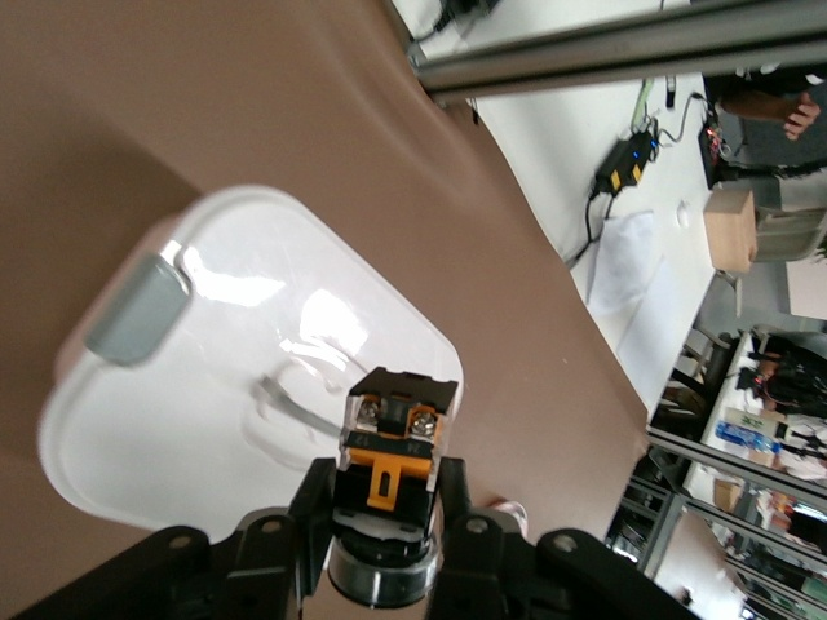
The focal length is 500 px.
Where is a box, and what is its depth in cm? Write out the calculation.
Pixel: (730, 209)
Edges: (730, 190), (730, 270)
Apparent size = 270 - 190 = 80 px
Real size ≈ 23.1 cm
Distance = focal length × real size / apparent size = 500 × 23.1 / 80 = 144.4 cm
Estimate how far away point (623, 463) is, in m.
1.267
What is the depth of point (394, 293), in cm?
42.3
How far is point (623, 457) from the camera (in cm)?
126.1
